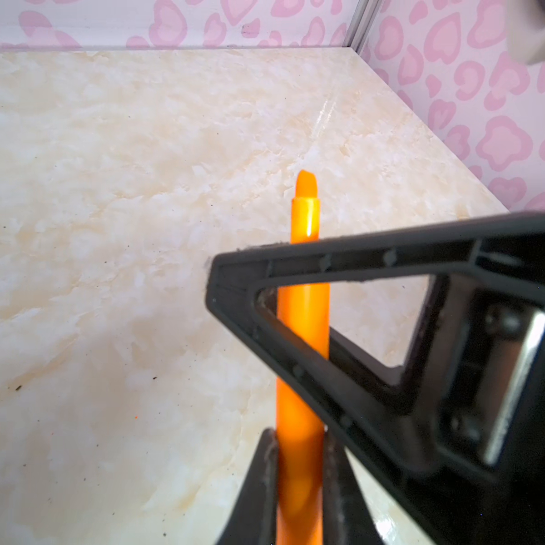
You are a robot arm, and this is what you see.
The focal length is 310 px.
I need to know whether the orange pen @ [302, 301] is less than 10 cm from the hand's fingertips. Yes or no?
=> Yes
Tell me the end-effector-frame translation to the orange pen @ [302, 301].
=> Right 0.2 cm, up 4.2 cm and forward 1.3 cm
